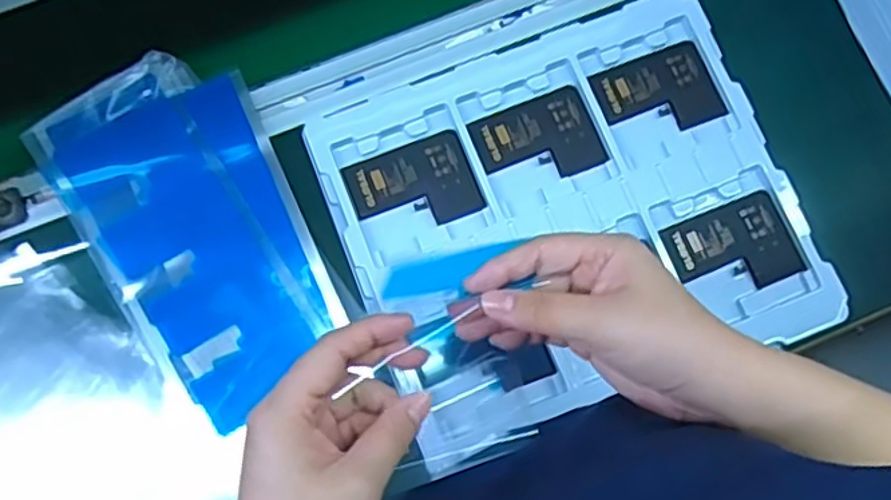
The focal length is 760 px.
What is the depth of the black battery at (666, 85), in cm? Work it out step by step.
Edge pixels: (603, 115), (710, 75)
Actual span ≈ 8.7 cm
Span in the image = sqrt((710 - 603)^2 + (115 - 75)^2) = 114 px
Depth = focal length * actual span / span in the image = 760 * 8.7 / 114 = 58.0 cm
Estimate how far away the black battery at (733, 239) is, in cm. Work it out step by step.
Edge pixels: (678, 275), (789, 229)
Actual span ≈ 8.9 cm
Span in the image = sqrt((789 - 678)^2 + (275 - 229)^2) = 120 px
Depth = focal length * actual span / span in the image = 760 * 8.9 / 120 = 56.4 cm
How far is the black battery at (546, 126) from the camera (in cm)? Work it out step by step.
Edge pixels: (482, 164), (592, 121)
Actual span ≈ 8.9 cm
Span in the image = sqrt((592 - 482)^2 + (164 - 121)^2) = 118 px
Depth = focal length * actual span / span in the image = 760 * 8.9 / 118 = 57.3 cm
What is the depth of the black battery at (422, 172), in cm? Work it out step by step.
Edge pixels: (355, 212), (472, 169)
Actual span ≈ 9.2 cm
Span in the image = sqrt((472 - 355)^2 + (212 - 169)^2) = 125 px
Depth = focal length * actual span / span in the image = 760 * 9.2 / 125 = 55.9 cm
